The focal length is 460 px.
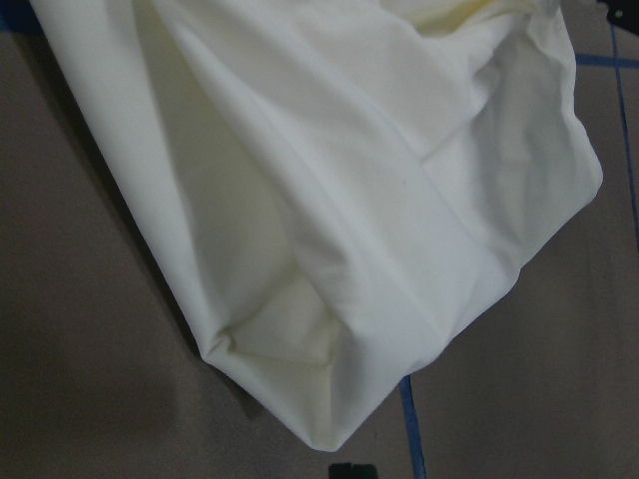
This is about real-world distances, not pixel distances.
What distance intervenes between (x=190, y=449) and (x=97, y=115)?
0.130 metres

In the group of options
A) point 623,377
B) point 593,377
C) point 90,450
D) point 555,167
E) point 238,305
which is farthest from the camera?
point 623,377

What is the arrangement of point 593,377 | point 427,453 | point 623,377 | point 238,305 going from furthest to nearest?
point 623,377
point 593,377
point 427,453
point 238,305

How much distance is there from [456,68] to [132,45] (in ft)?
0.608

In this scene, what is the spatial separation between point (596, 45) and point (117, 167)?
478 mm

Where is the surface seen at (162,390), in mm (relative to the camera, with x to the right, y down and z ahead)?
(-60, 56, 176)

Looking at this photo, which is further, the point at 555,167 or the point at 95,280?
the point at 555,167

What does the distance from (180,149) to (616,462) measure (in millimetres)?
495

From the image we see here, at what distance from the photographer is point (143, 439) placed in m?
0.171

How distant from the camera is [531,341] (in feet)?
1.145

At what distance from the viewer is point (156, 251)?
173 millimetres

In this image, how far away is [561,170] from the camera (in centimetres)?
35.1

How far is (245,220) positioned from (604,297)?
0.392 meters

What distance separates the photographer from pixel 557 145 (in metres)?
0.346

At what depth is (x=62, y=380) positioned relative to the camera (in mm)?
156

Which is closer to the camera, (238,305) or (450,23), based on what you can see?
(238,305)

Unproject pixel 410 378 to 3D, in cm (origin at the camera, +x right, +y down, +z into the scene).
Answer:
(5.2, 7.8, 26.7)

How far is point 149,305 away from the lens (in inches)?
6.86

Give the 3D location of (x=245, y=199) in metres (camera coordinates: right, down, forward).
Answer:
(-0.031, -0.018, 0.194)

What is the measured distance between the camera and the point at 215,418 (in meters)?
0.189

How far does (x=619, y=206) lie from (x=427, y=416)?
343 millimetres

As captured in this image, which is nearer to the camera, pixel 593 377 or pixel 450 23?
pixel 450 23

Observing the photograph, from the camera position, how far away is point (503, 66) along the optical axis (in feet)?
1.036
